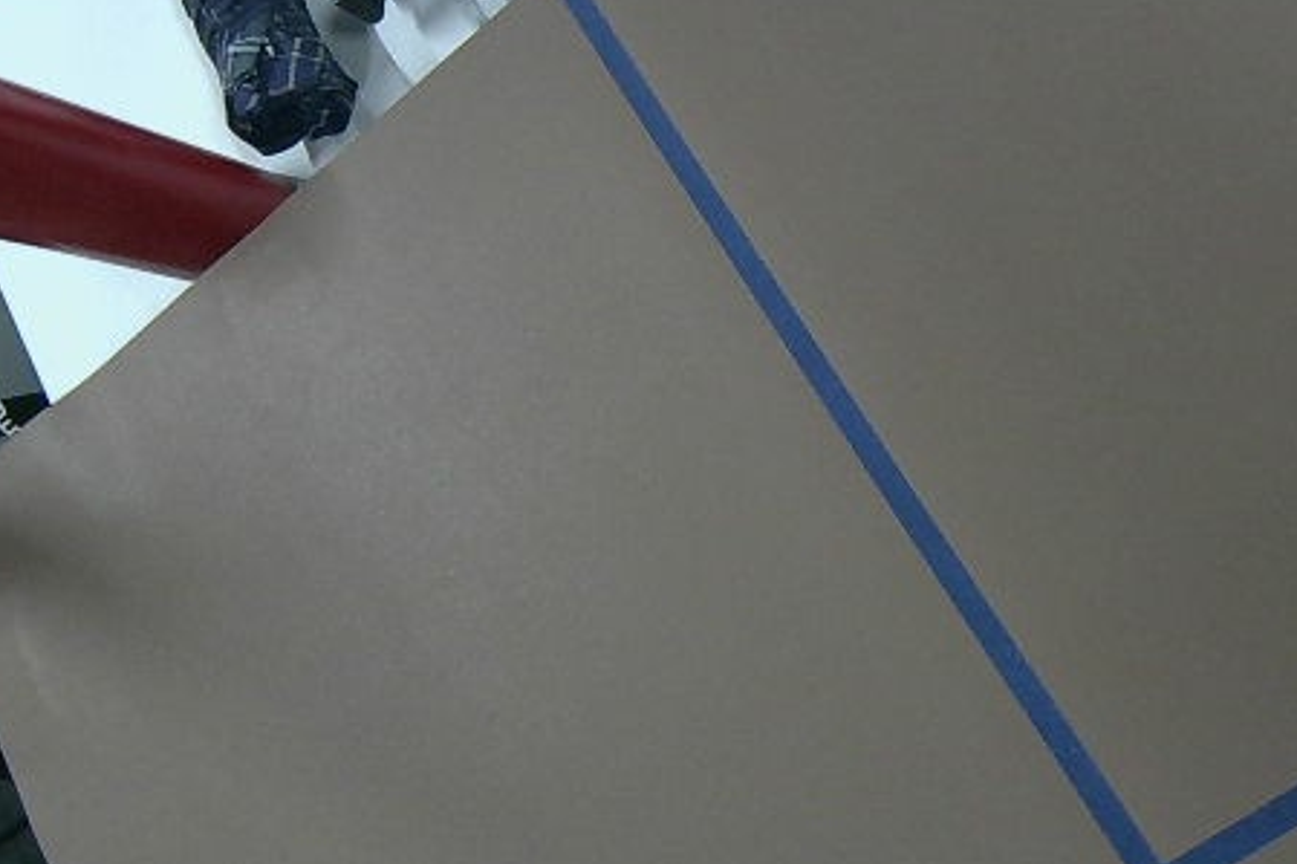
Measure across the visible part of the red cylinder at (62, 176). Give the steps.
True span ≈ 5.9 cm
Endpoints: (41, 242), (85, 111)
Span in the image = sqrt((85 - 41)^2 + (242 - 111)^2) = 138 px
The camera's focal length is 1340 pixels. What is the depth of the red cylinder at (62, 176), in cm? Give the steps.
Depth = focal length * true span / span in the image = 1340 * 5.9 / 138 = 57.3 cm
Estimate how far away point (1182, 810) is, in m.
0.423
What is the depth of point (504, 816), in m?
0.507
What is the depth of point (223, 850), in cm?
55.0
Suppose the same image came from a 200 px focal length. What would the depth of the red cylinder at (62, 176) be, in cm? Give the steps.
Depth = focal length * true span / span in the image = 200 * 5.9 / 138 = 8.6 cm
